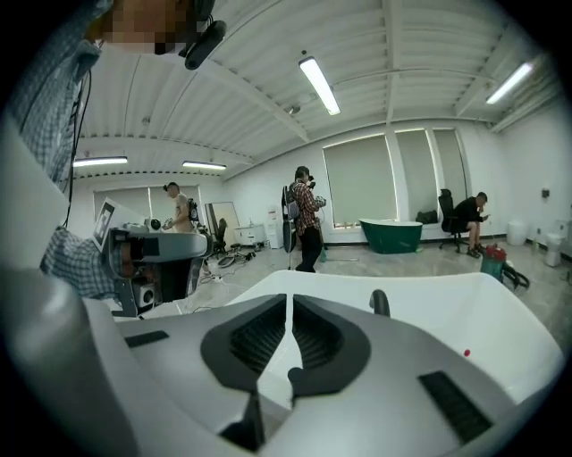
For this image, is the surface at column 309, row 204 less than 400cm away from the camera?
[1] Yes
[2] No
[1]
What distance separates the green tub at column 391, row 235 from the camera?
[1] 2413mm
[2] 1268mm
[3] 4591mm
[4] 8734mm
[1]
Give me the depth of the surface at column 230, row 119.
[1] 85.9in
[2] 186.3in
[1]
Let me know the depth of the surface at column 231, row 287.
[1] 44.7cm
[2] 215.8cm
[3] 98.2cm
[2]
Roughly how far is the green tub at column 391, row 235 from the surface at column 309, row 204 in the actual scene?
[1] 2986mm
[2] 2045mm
[2]
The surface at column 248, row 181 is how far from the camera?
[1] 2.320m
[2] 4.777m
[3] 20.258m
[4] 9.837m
[2]
